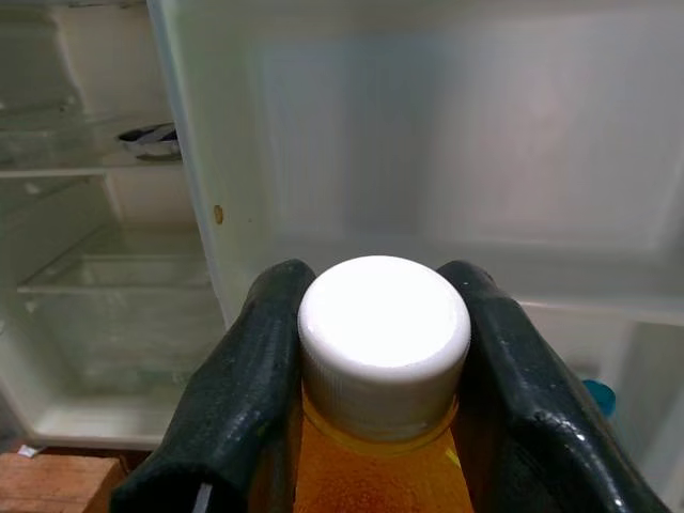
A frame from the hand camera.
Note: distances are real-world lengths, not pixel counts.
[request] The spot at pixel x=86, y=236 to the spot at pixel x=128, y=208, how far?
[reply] About 104 mm.
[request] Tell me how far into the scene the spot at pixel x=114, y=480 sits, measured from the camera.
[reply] About 671 mm.
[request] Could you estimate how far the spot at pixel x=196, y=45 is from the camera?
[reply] About 272 mm.
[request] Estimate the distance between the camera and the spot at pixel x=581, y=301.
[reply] About 257 mm.
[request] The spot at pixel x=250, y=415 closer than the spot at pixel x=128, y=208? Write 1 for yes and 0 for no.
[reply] 1
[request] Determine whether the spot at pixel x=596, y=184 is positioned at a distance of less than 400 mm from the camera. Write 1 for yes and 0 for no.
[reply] 1
